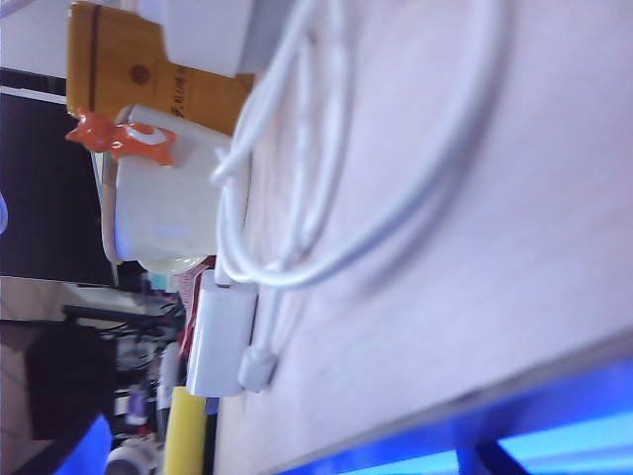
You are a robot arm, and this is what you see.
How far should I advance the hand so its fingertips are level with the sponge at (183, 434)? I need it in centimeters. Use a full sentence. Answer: In the gripper's forward direction, the gap from the tips to the sponge at (183, 434) measures 12.5 cm.
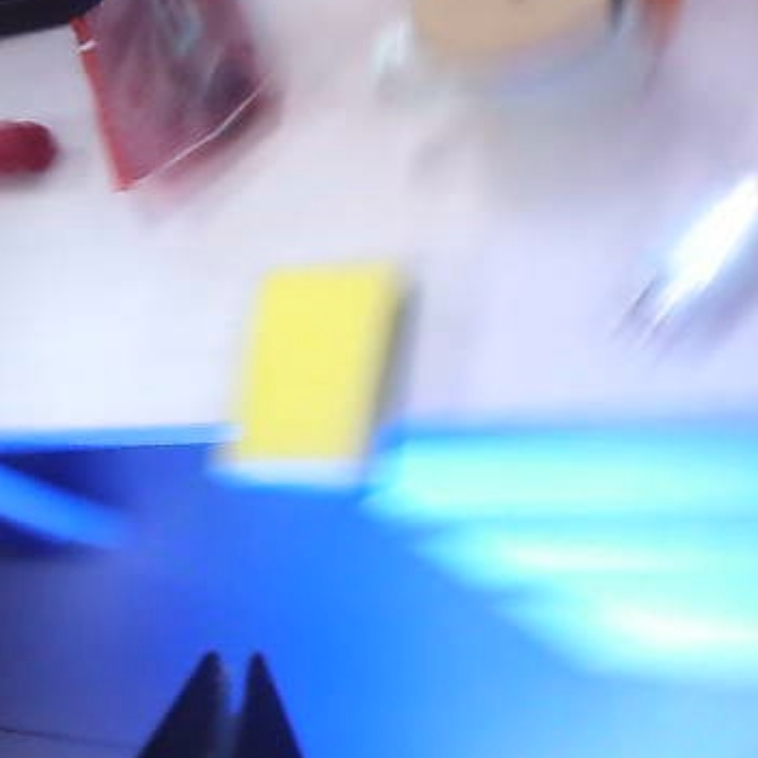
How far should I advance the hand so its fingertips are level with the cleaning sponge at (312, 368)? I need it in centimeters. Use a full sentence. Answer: In the gripper's forward direction, the gap from the tips to the cleaning sponge at (312, 368) measures 29.0 cm.
